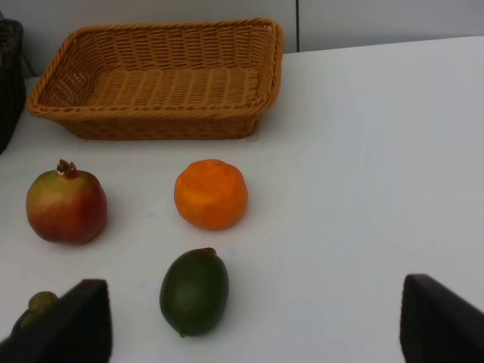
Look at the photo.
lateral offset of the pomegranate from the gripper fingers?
left 165 mm

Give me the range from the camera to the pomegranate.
~424 mm

